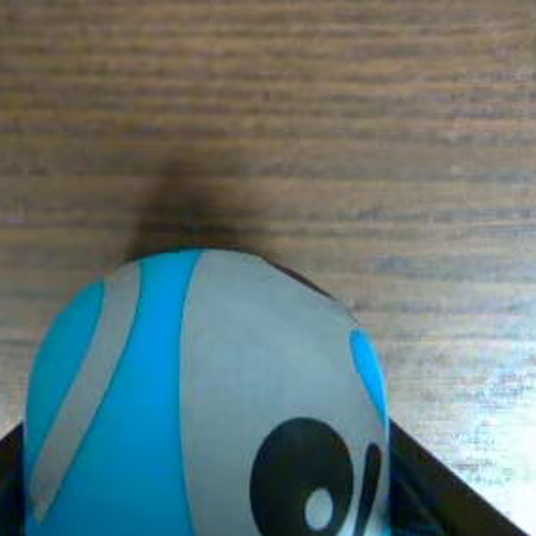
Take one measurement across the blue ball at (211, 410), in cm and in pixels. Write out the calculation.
Real size ≈ 4.6 cm
Opposite edges: (27, 410), (385, 410)
Size in the image = 385 − 27 = 358 px
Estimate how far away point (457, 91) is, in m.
0.115
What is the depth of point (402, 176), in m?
0.118
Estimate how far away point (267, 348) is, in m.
0.073
